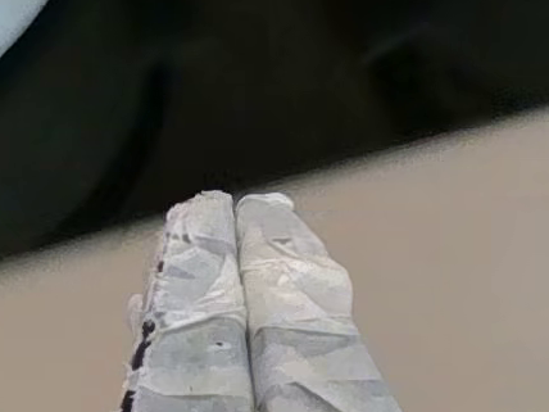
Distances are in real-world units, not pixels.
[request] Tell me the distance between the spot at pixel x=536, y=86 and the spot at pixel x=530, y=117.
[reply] 14 mm
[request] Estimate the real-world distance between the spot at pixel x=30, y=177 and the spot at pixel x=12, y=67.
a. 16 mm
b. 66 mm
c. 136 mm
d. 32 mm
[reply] b. 66 mm
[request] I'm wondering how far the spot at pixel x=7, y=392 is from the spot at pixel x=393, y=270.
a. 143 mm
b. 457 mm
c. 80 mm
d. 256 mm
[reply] a. 143 mm
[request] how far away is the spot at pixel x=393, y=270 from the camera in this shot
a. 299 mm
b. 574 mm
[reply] a. 299 mm
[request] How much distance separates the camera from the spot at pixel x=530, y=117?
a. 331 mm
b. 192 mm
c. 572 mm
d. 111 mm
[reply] a. 331 mm
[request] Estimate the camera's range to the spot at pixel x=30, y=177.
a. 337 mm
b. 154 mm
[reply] a. 337 mm
